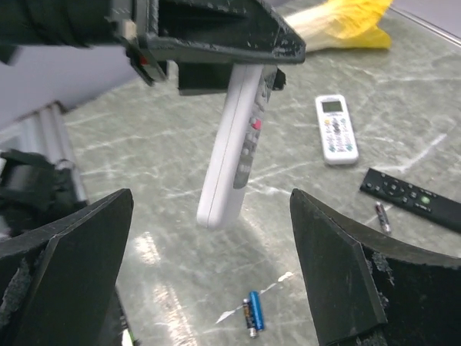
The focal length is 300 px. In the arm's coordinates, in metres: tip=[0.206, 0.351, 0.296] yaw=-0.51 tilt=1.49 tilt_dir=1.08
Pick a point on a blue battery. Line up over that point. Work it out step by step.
Blue battery: at (253, 295)
Going straight down, the gripper lands at: (218, 217)
Offset right in the image ≈ -0.004 m
Offset up in the image ≈ 0.008 m (as if seen from straight overhead; perspective puts the point's pixel below the landing spot)
Image right, in the arm's axes = (cos(yaw), sin(yaw)) = (cos(-0.51), sin(-0.51)) = (0.873, -0.488)
Image up, in the arm's axes = (-sin(yaw), cos(yaw)) = (0.488, 0.873)
Move = offset right × image right + offset up × image up = -0.004 × (0.873, -0.488) + 0.008 × (0.488, 0.873) = (0.000, 0.009) m
Goal = tip + move = (0.206, 0.351) + (0.000, 0.009) = (0.206, 0.360) m
Distance to move = √(0.000² + 0.009²) = 0.009 m
Lined up before moving (within 0.02 m)? 0.009 < 0.02, so yes
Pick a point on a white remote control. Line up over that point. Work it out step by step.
White remote control: at (248, 93)
Going straight down, the gripper lands at: (218, 217)
Offset right in the image ≈ 0.023 m
Offset up in the image ≈ 0.057 m
Image right, in the arm's axes = (cos(yaw), sin(yaw)) = (cos(-0.51), sin(-0.51)) = (0.873, -0.488)
Image up, in the arm's axes = (-sin(yaw), cos(yaw)) = (0.488, 0.873)
Move = offset right × image right + offset up × image up = 0.023 × (0.873, -0.488) + 0.057 × (0.488, 0.873) = (0.048, 0.039) m
Goal = tip + move = (0.206, 0.351) + (0.048, 0.039) = (0.254, 0.390) m
Distance to move = √(0.048² + 0.039²) = 0.062 m
Lined up before moving (within 0.02 m)? 0.062 ≥ 0.02, so no
